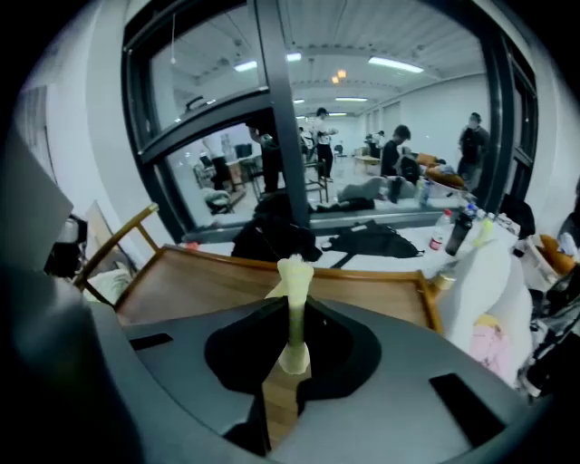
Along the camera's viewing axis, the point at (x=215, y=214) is 1402mm out.
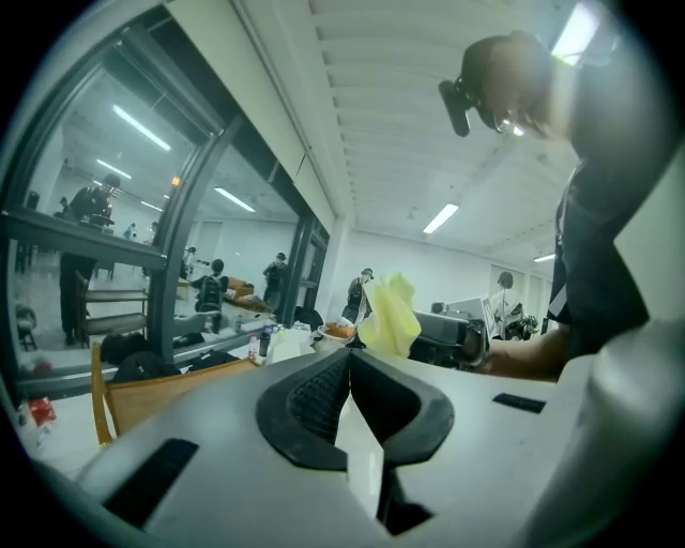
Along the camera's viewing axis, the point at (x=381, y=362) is 86mm out.
